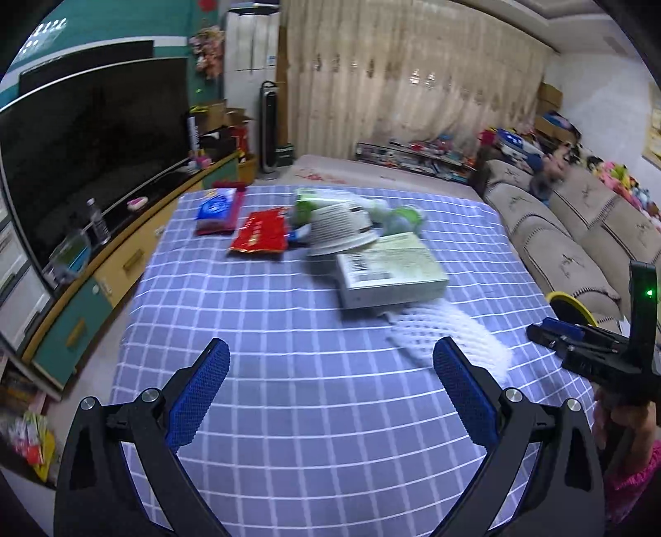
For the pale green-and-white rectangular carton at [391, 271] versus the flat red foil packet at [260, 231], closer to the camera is the pale green-and-white rectangular carton.
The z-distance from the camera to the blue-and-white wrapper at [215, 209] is 14.3 in.
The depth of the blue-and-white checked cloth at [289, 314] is 10.6 in.
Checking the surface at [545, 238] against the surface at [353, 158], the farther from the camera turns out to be the surface at [353, 158].
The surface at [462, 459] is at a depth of 6.2 in.
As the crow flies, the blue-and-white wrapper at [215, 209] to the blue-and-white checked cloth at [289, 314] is 8.7 in.
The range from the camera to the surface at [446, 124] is 88.8 in.
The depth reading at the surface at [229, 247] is 13.6 in.
